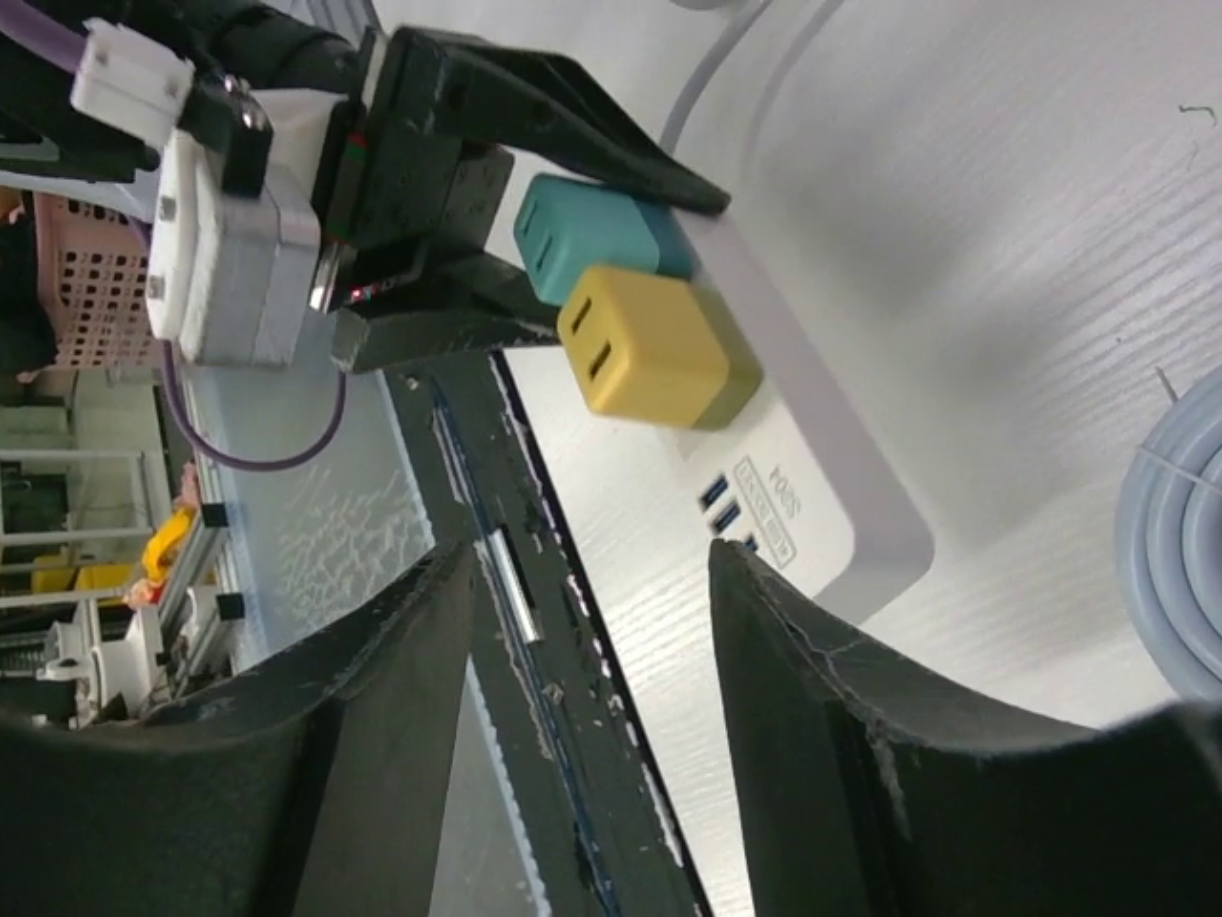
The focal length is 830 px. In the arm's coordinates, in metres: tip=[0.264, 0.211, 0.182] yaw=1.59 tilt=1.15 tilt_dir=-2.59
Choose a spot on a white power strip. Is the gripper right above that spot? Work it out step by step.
White power strip: pixel (793, 488)
Going straight down, the gripper lands at: (835, 534)
Offset right in the picture: about -0.014 m
Offset up in the picture: about 0.011 m
Picture right, in the arm's axes = (cos(yaw), sin(yaw)) = (cos(1.59), sin(1.59)) = (-0.019, 1.000)
Picture up, in the arm's axes = (-sin(yaw), cos(yaw)) = (-1.000, -0.019)
Move = offset right * picture right + offset up * picture up = -0.014 * (-0.019, 1.000) + 0.011 * (-1.000, -0.019) = (-0.011, -0.014) m
New position = tip + move = (0.264, 0.211) + (-0.011, -0.014) = (0.253, 0.197) m
Distance to move = sqrt((-0.011)^2 + (-0.014)^2) = 0.018 m
Lined up (within 0.02 m)? 0.018 < 0.02, so yes
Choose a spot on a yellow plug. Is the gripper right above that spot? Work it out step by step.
Yellow plug: pixel (663, 363)
Going straight down, the gripper lands at: (835, 534)
Offset right in the picture: about -0.036 m
Offset up in the picture: about 0.044 m
Picture right, in the arm's axes = (cos(yaw), sin(yaw)) = (cos(1.59), sin(1.59)) = (-0.019, 1.000)
Picture up, in the arm's axes = (-sin(yaw), cos(yaw)) = (-1.000, -0.019)
Move = offset right * picture right + offset up * picture up = -0.036 * (-0.019, 1.000) + 0.044 * (-1.000, -0.019) = (-0.043, -0.037) m
New position = tip + move = (0.264, 0.211) + (-0.043, -0.037) = (0.221, 0.174) m
Distance to move = sqrt((-0.043)^2 + (-0.037)^2) = 0.057 m
Lined up (within 0.02 m)? 0.057 >= 0.02, so no
